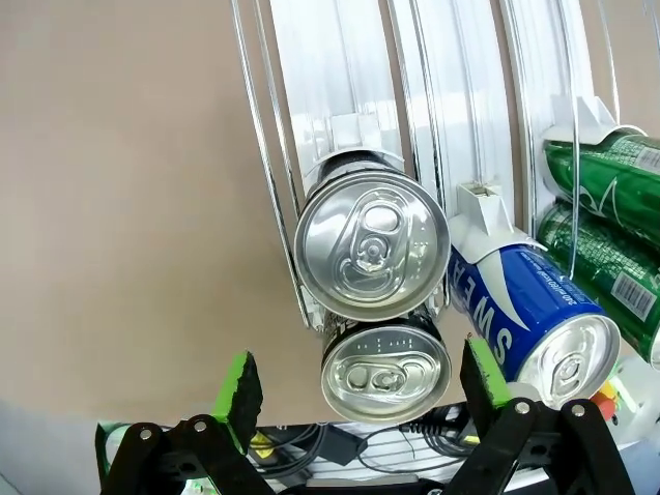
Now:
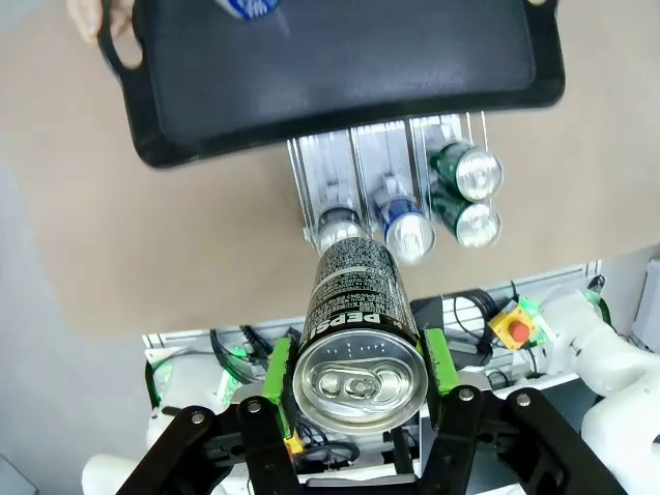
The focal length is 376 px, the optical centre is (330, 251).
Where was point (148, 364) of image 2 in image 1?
[100, 428]
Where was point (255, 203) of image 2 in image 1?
[205, 236]
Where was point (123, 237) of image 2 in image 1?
[16, 282]
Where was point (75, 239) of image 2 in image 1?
out of view
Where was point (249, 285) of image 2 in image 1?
[205, 374]
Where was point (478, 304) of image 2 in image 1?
hidden
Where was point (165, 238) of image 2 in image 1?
[67, 290]
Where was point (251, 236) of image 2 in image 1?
[201, 296]
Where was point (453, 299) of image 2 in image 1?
hidden
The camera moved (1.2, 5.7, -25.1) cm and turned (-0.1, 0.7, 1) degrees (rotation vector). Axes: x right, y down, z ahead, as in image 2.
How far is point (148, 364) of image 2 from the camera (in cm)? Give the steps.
Same point in image 1: (100, 428)
Lens distortion: too large to triangulate
Estimated depth ≈ 76.4 cm
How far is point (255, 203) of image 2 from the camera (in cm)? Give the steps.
Same point in image 1: (205, 236)
Lens distortion: small
Without the rotation = (205, 236) rotated by (0.1, -0.7, -1) degrees = (200, 238)
Disparity in x = 200 - 255 = -55 px
Pixels from centre = 200 - 330 = -130 px
Depth = (focal length × move right - pixels from centre × move ahead) / disparity = (376 × 1.2 - (-130) × (-25.1)) / (-55) = (451.2 - 3263) / (-55) = -2811.8 / (-55) = 51.1 cm
